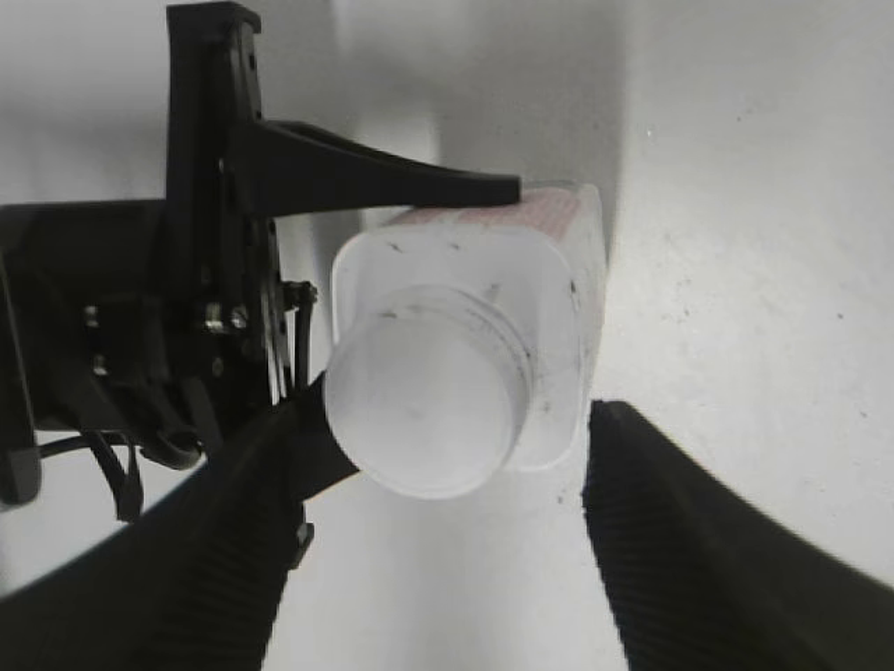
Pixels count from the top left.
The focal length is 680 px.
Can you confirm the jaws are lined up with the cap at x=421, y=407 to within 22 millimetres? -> Yes
